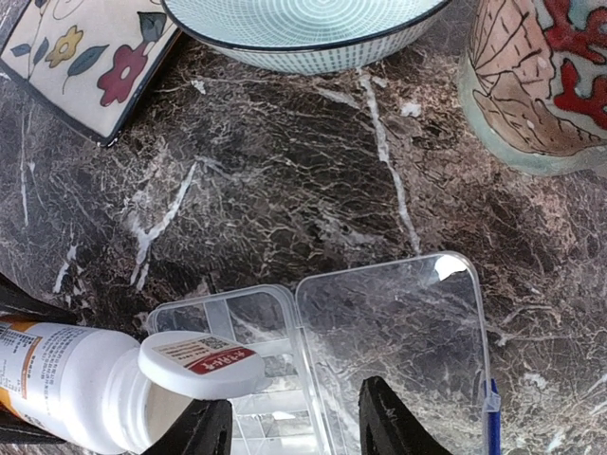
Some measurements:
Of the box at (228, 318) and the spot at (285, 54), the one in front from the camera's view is the spot at (285, 54).
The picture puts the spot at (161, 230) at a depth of 14.8 centimetres.
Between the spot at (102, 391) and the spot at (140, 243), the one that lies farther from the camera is the spot at (140, 243).
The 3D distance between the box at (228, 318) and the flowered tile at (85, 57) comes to 17.6 centimetres.
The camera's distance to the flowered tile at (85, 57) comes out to 15.3 centimetres.
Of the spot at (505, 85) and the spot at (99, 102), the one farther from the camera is the spot at (99, 102).
